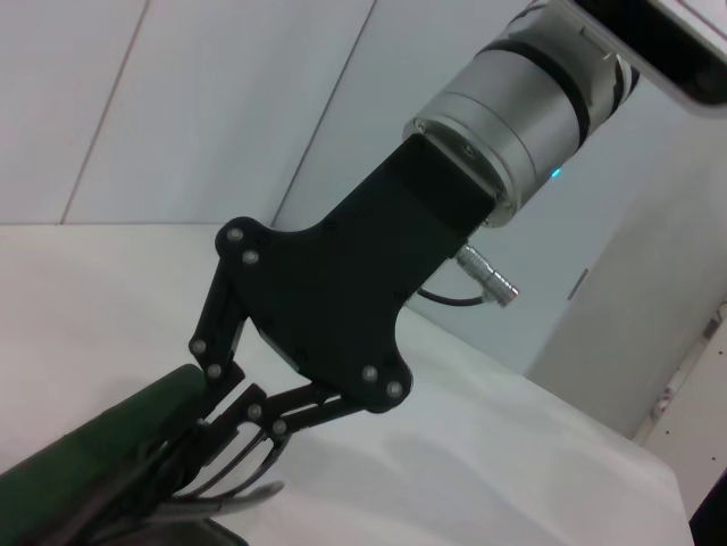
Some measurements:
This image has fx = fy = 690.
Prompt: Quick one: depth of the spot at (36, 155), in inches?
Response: The spot at (36, 155) sits about 20.1 inches away.

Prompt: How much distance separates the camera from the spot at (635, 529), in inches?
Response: Depth: 22.6 inches.

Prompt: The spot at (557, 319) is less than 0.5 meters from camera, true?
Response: no

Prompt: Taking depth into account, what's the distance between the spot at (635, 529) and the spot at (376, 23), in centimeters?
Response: Around 63.1 centimeters.

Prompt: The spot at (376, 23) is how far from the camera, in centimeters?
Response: The spot at (376, 23) sits about 86.3 centimeters away.

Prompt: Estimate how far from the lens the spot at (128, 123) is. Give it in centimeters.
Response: It's about 57.9 centimeters away.

